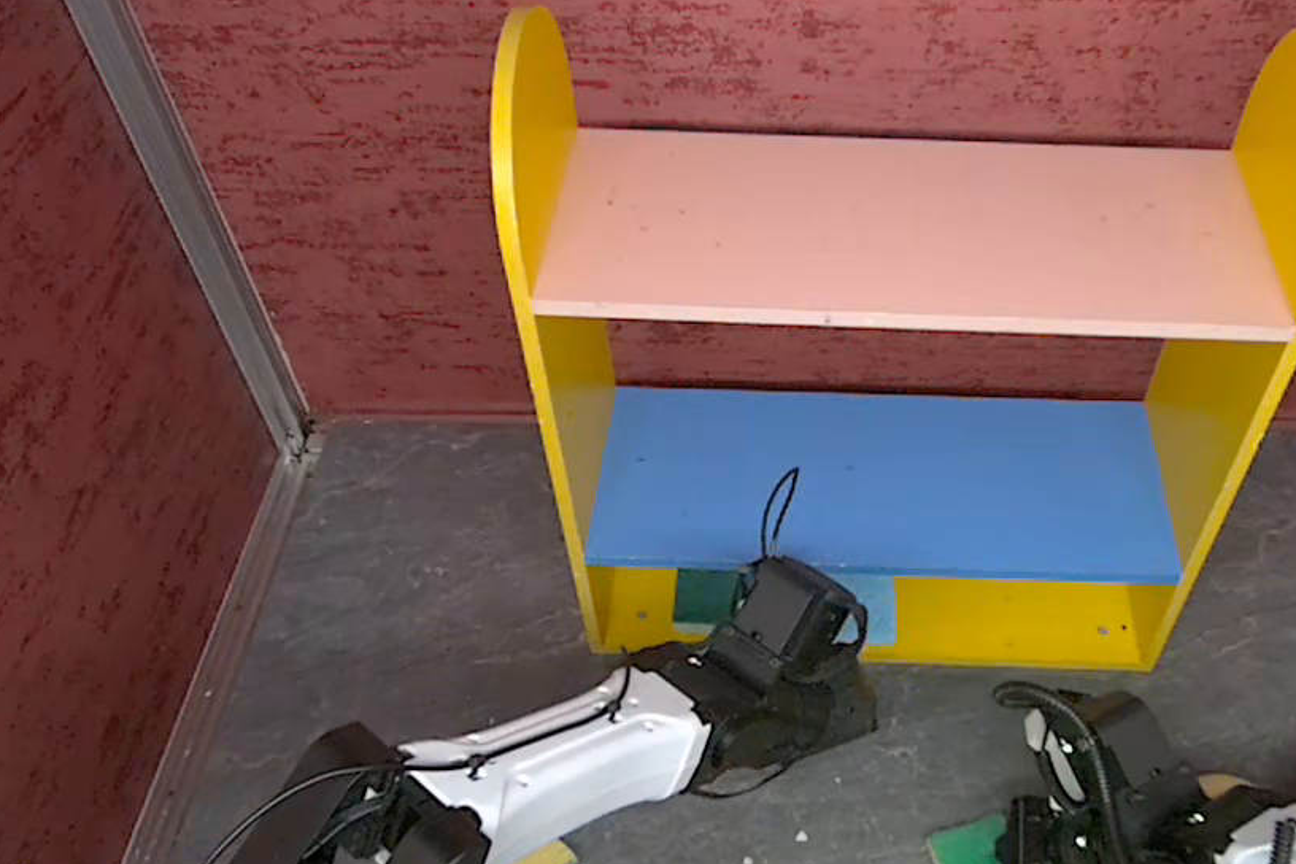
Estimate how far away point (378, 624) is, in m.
1.074
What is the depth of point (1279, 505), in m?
1.182
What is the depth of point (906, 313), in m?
0.739
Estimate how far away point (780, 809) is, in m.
0.955
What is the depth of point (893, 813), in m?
0.954
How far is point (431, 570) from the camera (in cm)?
110.7
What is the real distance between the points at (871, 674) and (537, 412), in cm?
40.0
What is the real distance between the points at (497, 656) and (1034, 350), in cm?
62.1
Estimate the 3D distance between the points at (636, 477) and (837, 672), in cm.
28.8
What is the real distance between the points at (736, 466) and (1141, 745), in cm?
43.4
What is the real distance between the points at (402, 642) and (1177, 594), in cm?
68.8
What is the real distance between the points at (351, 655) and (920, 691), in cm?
52.2
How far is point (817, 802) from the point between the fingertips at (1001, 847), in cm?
15.5
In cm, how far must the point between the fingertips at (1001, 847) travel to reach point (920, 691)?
17.5
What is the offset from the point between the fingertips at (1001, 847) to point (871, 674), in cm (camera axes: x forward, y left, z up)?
11.9, 9.6, 12.4
